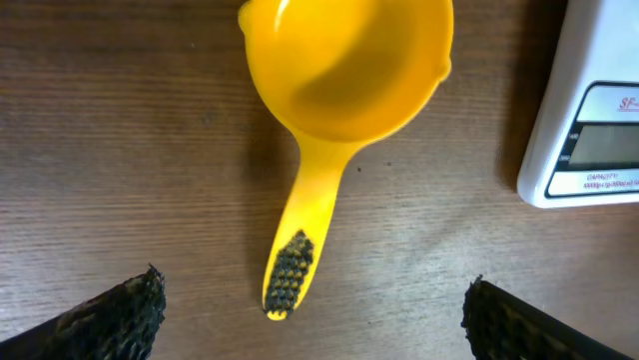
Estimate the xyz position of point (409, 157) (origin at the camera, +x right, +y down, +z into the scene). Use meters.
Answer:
(0.042, -0.011, 0.150)

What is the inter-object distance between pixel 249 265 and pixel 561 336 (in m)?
0.12

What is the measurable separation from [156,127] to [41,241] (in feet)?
0.21

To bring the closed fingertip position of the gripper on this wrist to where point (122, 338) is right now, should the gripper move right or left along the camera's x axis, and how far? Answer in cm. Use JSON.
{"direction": "left", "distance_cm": 4.6}

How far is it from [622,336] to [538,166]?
191mm

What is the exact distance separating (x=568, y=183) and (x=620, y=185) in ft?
0.12

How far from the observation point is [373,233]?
0.518ft

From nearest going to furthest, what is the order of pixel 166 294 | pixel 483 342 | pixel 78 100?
pixel 483 342 → pixel 78 100 → pixel 166 294

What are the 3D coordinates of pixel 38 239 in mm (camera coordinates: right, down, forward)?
(-107, 22, 122)

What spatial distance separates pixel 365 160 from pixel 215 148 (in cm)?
6.4

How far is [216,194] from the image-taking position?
13.4cm

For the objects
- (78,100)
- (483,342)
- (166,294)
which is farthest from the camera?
(166,294)

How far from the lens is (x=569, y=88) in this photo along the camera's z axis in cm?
13.7

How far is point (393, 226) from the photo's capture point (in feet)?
0.52

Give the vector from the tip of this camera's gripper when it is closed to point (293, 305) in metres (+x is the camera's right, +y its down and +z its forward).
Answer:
(-0.012, 0.025, 0.056)

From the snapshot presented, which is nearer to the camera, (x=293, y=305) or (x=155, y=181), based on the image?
(x=155, y=181)

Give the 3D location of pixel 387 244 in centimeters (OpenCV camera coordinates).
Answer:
(3.4, 3.2, 16.2)

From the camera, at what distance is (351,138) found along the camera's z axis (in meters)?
0.11

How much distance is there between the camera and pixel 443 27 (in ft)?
0.34

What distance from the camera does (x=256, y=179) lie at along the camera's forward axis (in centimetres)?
13.6

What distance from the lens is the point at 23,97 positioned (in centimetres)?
10.8

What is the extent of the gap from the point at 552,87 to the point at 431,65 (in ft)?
0.24

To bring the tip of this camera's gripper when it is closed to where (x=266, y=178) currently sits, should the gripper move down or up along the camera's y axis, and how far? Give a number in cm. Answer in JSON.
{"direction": "up", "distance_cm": 3.5}

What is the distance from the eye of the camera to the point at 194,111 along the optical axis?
0.401 ft

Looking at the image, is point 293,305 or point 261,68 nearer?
point 261,68

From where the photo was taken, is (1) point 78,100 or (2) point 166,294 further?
(2) point 166,294

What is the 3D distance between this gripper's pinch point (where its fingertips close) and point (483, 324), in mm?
47
